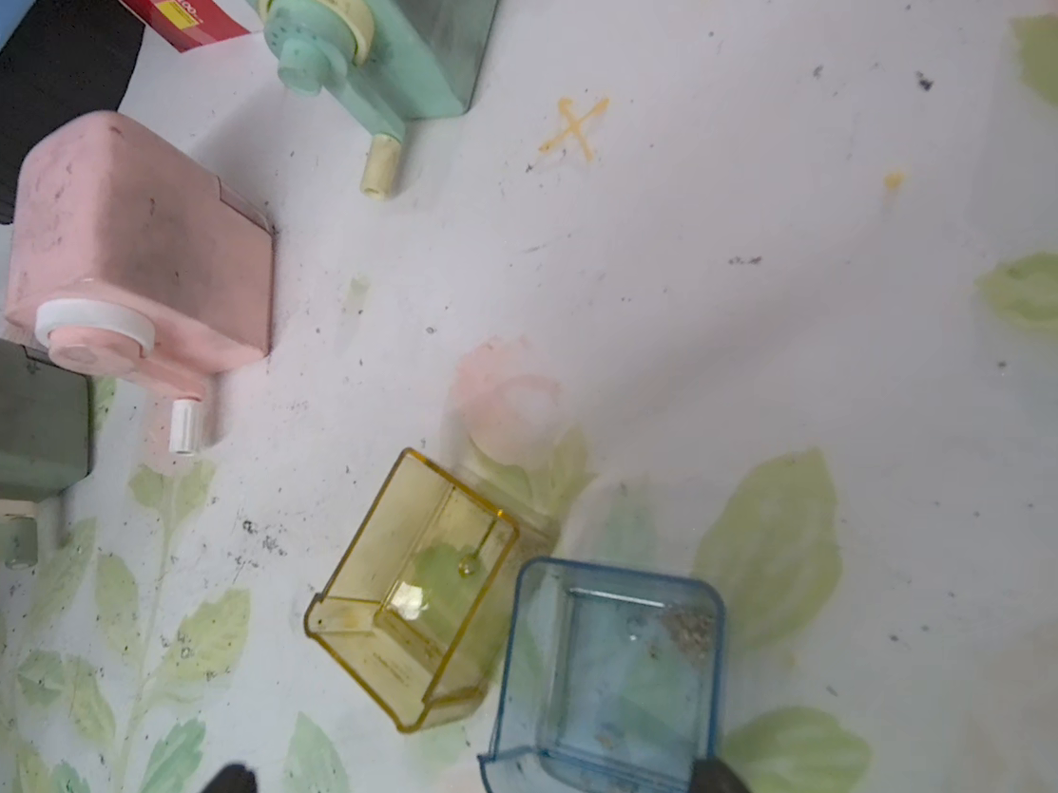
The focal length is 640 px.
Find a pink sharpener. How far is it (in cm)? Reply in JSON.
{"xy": [140, 246], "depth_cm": 20.8}
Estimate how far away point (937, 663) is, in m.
0.143
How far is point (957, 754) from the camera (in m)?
0.139
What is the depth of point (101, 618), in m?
0.275
